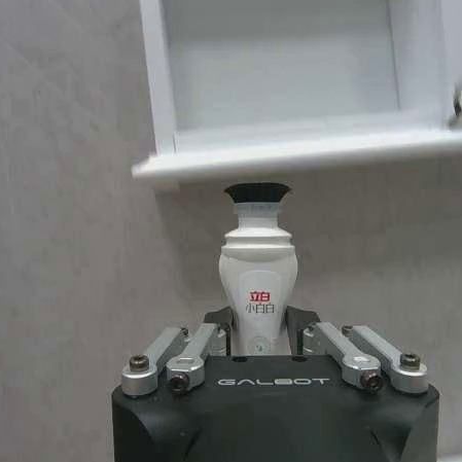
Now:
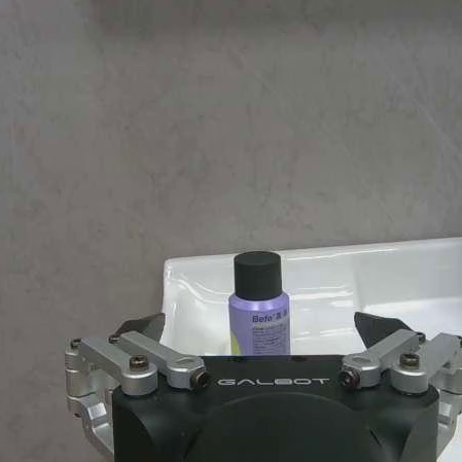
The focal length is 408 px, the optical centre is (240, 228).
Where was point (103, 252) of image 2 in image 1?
out of view
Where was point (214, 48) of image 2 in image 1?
[289, 296]
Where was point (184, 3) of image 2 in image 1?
hidden
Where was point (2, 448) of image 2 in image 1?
out of view
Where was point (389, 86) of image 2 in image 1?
[446, 312]
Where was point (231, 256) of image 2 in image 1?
out of view
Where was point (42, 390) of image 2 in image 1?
out of view
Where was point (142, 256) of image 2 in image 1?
out of view
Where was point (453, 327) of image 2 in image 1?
out of view
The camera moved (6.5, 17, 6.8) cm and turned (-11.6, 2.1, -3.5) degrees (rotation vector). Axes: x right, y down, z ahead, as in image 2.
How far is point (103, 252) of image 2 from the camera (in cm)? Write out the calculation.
In image 1: out of view, so can't triangulate
Estimated depth ≈ 45.4 cm
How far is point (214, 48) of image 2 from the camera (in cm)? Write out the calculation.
In image 1: (289, 296)
Lens distortion: small
Without the rotation = (289, 296) rotated by (11.6, -2.1, 3.5) degrees = (272, 215)
Disparity in y = 215 − 48 = 167 px
Pixels from centre = 215 − 228 = -13 px
Depth = (focal length × move down − pixels from centre × move ahead) ÷ disparity = (408 × 17 − (-13) × 6.8) ÷ 167 = (6936 − (-88.4)) ÷ 167 = 7024.4 ÷ 167 = 42.1 cm
